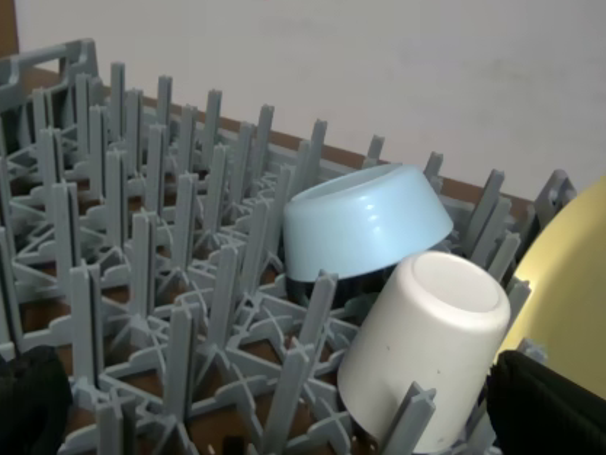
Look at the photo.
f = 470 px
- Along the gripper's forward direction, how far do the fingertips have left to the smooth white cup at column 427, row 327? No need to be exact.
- about 10 cm
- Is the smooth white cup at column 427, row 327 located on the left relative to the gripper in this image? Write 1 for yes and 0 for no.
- 0
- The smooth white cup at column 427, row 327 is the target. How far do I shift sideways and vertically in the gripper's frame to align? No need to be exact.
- right: 7 cm, then down: 7 cm
